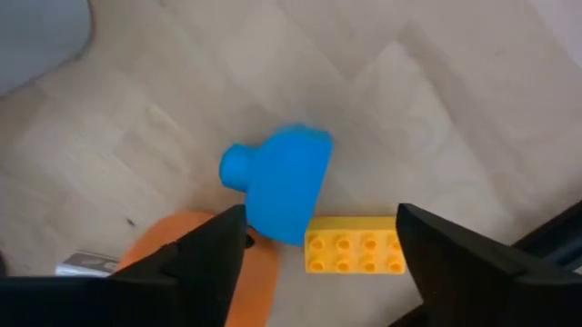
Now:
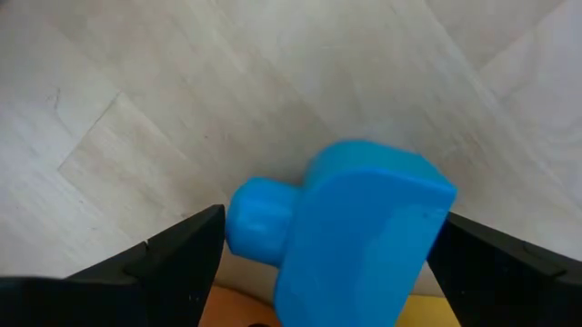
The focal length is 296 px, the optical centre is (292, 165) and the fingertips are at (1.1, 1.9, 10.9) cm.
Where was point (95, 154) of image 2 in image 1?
[137, 140]
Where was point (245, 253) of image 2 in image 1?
[229, 186]
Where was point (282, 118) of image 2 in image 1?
[248, 112]
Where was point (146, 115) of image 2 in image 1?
[168, 115]
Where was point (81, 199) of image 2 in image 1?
[126, 169]
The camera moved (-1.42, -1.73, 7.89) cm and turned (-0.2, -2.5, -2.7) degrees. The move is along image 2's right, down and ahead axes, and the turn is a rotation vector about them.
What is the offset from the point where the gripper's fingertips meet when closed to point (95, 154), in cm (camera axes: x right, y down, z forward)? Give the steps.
Match in image 1: (137, 140)
Lens distortion: small
Corrected for the turn = (137, 140) rotated by (0.2, 2.5, 2.7) degrees = (154, 133)
Shift in x = 154 - 95 = 59 px
Pixels from centre = 154 - 292 = -138 px
Depth = (focal length * move right - pixels from centre * move ahead) / shift = (296 * (-1.42) - (-138) * 7.89) / 59 = (-420.32 - (-1088.82)) / 59 = 668.5 / 59 = 11.3 cm
Right of the camera = (x - centre x) * depth / focal length = (95 - 292) * 11.3 / 296 = -7.5 cm
Down from the camera = (y - centre y) * depth / focal length = (154 - 165) * 11.3 / 296 = -0.4 cm
From the fingertips = (right, down, depth) - fingertips = (-7.5, -0.4, 11.3) - (1.1, 1.9, 10.9) = (-8.6, -2.3, 0.4) cm
Would the fingertips close on that exact spot? no
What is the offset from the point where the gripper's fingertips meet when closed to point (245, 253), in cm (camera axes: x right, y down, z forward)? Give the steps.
Match in image 1: (229, 186)
Lens distortion: small
Corrected for the turn = (229, 186) rotated by (0.2, 2.5, 2.7) degrees = (242, 182)
Shift in y = 182 - 253 = -71 px
Pixels from centre = 182 - 165 = 17 px
Depth = (focal length * move down - pixels from centre * move ahead) / shift = (296 * (-1.73) - 17 * 7.89) / (-71) = (-512.08 - 134.13) / (-71) = -646.21 / (-71) = 9.1 cm
Right of the camera = (x - centre x) * depth / focal length = (245 - 292) * 9.1 / 296 = -1.4 cm
Down from the camera = (y - centre y) * depth / focal length = (253 - 165) * 9.1 / 296 = 2.7 cm
From the fingertips = (right, down, depth) - fingertips = (-1.4, 2.7, 9.1) - (1.1, 1.9, 10.9) = (-2.5, 0.8, -1.8) cm
Would the fingertips close on that exact spot? maybe
